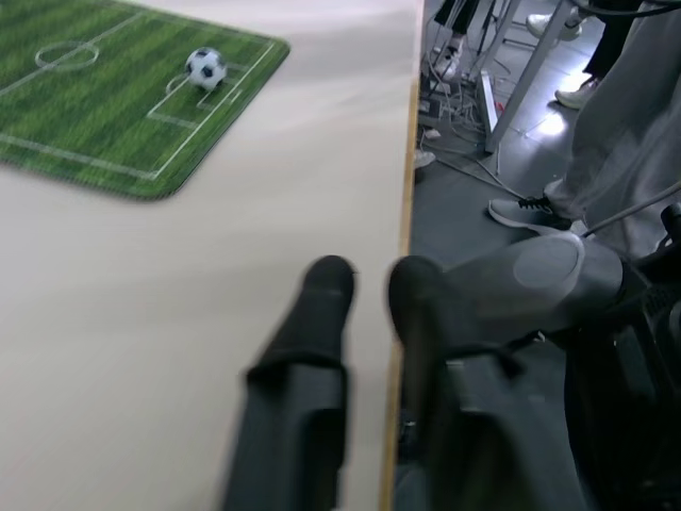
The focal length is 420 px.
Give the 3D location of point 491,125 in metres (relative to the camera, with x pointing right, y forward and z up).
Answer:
(0.588, 1.633, 0.517)

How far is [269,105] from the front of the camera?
9.83 inches

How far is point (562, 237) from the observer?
368 mm

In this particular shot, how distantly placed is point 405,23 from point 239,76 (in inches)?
7.30

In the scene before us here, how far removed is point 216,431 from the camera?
123mm

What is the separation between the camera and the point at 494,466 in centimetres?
6.3

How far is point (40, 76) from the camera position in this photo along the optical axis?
0.241 meters

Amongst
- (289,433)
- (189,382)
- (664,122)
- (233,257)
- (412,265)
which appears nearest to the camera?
(289,433)

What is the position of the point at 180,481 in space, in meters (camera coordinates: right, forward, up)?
(-0.044, 0.113, -0.061)

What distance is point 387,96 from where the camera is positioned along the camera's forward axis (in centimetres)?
27.5

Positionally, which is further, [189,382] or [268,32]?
[268,32]

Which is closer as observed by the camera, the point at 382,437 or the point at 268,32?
the point at 382,437

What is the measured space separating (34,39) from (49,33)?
0.012m

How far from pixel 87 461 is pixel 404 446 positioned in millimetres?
90

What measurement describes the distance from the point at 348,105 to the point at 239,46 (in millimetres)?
102

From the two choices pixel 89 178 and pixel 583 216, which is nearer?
pixel 89 178

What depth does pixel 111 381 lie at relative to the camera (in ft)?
0.424

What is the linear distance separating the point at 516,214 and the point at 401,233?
1360 mm

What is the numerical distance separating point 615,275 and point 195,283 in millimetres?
322

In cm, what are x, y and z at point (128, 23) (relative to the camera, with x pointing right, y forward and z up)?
(-15.5, 30.2, 17.0)

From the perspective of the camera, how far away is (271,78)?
0.273 meters

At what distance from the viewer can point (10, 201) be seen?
174 mm

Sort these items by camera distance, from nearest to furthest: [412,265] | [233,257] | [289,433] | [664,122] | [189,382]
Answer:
[289,433] < [412,265] < [189,382] < [233,257] < [664,122]
